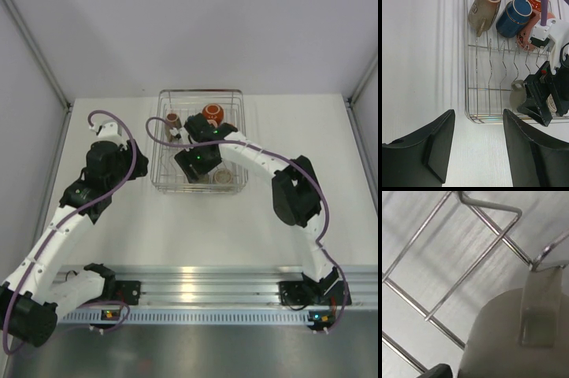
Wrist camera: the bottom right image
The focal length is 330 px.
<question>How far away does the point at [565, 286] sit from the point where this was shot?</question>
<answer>18.3 cm</answer>
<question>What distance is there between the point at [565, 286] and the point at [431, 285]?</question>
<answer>7.9 cm</answer>
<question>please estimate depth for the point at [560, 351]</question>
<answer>12.8 cm</answer>
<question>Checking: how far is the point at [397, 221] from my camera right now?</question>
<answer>19.9 cm</answer>
